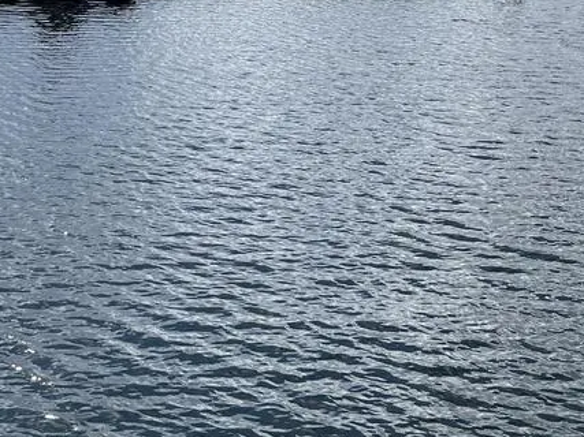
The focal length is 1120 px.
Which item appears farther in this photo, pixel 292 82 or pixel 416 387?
pixel 292 82

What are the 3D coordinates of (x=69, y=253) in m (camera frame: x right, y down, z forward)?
(-4.22, 0.68, 21.03)

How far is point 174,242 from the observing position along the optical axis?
21988mm

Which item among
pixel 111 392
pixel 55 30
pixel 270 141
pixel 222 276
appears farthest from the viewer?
pixel 55 30

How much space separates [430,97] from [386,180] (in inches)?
354

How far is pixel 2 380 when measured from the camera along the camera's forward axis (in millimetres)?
16275

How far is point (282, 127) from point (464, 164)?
16.7 ft

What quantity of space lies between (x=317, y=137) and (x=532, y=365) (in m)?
12.7

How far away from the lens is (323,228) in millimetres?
23332

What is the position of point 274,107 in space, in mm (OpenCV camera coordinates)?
(-534, -3250, 32901)

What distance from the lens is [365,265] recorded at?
2161cm

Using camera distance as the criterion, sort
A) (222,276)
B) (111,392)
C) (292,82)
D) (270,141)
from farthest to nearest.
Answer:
(292,82) → (270,141) → (222,276) → (111,392)

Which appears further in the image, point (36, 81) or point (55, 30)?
point (55, 30)

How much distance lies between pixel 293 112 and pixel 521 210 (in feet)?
29.8

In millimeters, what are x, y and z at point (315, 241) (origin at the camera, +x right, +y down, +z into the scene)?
(420, 434, 22630)

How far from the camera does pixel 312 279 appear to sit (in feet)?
68.4

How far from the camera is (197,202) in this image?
79.5ft

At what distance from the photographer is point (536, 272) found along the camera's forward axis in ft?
72.2

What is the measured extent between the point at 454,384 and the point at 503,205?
8642 mm

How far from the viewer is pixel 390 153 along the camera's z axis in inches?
1136

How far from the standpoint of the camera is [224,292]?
1992 cm

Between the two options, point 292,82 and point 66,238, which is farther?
point 292,82

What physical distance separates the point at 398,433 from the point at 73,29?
31.1 meters
